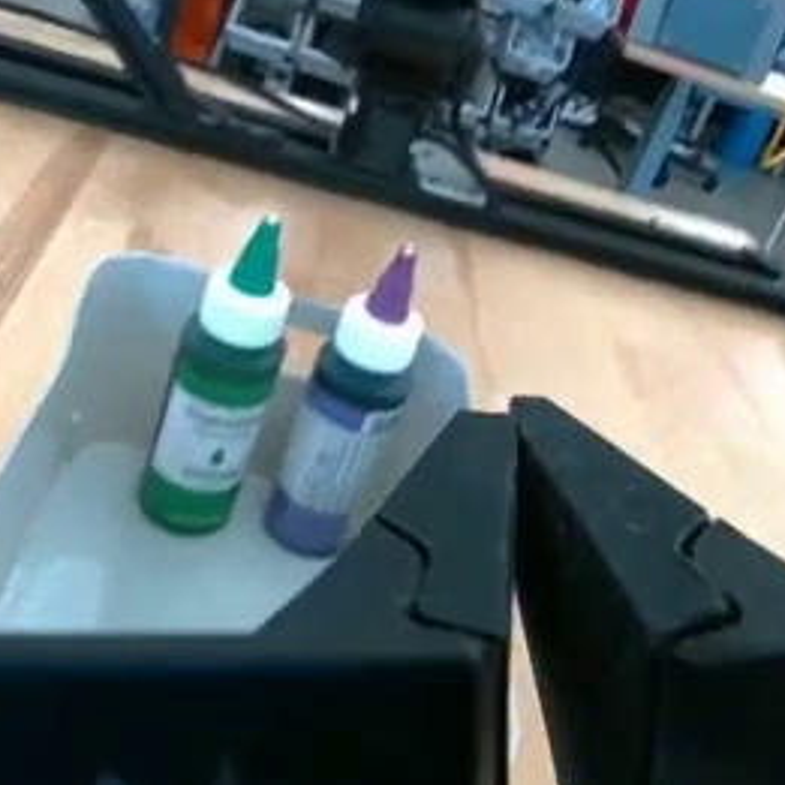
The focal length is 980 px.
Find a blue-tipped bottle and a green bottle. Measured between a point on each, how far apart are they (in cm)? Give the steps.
Blue-tipped bottle: pixel (359, 380), depth ≈ 32.4 cm
Green bottle: pixel (224, 380), depth ≈ 31.5 cm
Offset across the image ≈ 4.3 cm
Depth offset = 32.4 - 31.5 = 0.9 cm
Straight-line distance = √(offset across the image² + depth offset²) = √(4.3² + 0.9²) = 4.4 cm
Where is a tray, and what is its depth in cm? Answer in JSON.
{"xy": [64, 566], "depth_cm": 31.4}
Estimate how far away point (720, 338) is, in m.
0.67
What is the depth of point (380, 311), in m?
0.32
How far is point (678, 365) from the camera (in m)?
0.61
